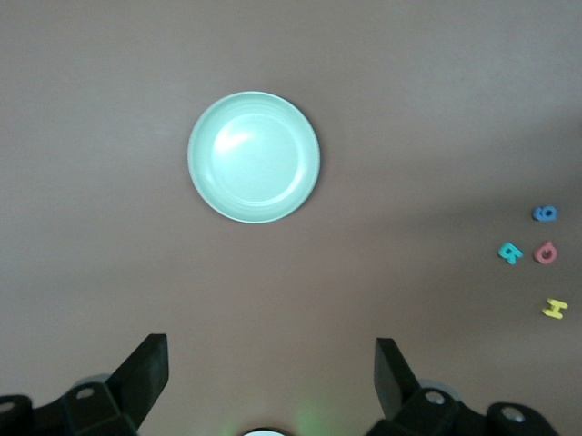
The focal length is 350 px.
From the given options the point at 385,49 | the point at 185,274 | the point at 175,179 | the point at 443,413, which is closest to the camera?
the point at 443,413

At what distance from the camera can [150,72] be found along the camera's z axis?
535 millimetres

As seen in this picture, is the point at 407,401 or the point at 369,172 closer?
the point at 407,401

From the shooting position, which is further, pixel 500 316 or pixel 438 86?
pixel 500 316

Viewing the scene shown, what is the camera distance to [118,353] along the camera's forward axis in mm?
645

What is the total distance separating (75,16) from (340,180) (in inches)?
18.38

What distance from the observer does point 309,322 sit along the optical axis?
0.628m

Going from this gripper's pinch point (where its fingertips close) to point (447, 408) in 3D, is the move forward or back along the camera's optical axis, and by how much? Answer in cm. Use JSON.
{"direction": "back", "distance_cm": 6.5}

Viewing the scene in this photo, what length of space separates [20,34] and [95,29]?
4.46 inches

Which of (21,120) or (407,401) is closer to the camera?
(407,401)

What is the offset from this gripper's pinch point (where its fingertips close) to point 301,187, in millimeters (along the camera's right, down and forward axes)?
(22, -116, 391)

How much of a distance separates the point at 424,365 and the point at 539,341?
213 millimetres

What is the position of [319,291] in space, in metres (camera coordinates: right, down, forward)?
(0.045, 0.121, 0.615)

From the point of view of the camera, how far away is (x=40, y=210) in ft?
1.915

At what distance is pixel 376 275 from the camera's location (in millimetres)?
608

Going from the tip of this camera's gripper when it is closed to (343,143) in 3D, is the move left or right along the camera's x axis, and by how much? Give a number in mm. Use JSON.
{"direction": "right", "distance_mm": 88}

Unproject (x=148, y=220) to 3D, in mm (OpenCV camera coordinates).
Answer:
(-243, -3, 587)

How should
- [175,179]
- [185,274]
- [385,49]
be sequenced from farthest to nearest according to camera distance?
1. [185,274]
2. [175,179]
3. [385,49]

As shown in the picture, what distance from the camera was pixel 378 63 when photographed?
53.0 centimetres

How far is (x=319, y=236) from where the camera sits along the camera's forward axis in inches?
23.30

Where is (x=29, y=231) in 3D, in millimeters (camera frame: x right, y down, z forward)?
(-448, 16, 592)

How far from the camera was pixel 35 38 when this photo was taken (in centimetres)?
52.6

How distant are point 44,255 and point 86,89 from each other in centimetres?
29.2

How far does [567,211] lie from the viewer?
58.3 cm

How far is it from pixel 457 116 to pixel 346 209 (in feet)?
0.737

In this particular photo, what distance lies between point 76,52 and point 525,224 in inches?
30.18

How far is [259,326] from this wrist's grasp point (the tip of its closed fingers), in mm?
486
